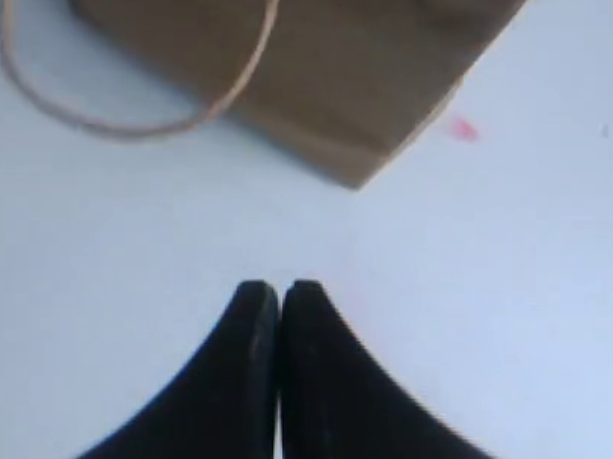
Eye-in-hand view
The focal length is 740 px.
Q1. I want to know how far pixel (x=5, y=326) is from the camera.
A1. Roughly 41 cm

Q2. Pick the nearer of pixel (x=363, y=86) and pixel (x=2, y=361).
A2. Pixel (x=363, y=86)

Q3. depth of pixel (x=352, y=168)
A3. Roughly 41 cm

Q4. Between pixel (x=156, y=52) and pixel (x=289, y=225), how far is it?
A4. Roughly 13 cm

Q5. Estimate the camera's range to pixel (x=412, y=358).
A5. Roughly 44 cm

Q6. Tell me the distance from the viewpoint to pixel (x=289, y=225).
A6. Roughly 44 cm

